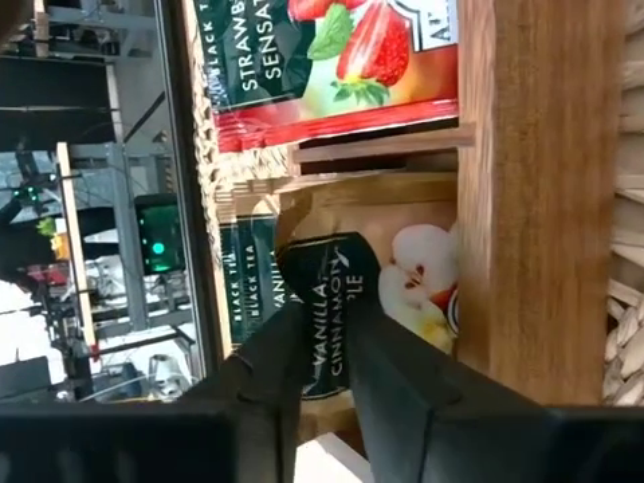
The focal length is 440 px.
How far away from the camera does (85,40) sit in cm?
298.5

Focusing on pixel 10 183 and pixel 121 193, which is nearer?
pixel 121 193

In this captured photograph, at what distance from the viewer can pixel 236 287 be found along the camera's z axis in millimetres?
128

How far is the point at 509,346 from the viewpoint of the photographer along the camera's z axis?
104 millimetres

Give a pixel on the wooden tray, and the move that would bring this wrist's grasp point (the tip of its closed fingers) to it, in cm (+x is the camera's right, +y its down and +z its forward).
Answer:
(540, 201), offset (4.9, -2.9, -0.5)

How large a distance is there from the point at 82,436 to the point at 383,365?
52 mm

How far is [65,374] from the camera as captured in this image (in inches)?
102.97

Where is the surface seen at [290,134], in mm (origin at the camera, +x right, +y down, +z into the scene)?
(-9, -28, 115)

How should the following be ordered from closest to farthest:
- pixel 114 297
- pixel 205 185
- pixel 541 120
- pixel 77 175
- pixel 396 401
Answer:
pixel 396 401 < pixel 541 120 < pixel 205 185 < pixel 77 175 < pixel 114 297

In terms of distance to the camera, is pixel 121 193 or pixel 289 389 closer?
pixel 289 389

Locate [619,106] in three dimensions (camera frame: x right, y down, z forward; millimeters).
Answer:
(72, -33, 112)

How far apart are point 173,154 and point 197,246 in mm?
87

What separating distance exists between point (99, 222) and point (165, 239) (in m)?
0.498

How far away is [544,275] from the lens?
0.108m

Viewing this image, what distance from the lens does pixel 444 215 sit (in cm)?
10.6

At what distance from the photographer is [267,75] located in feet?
0.370

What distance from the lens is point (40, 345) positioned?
9.543 ft

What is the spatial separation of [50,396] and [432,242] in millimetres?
3147
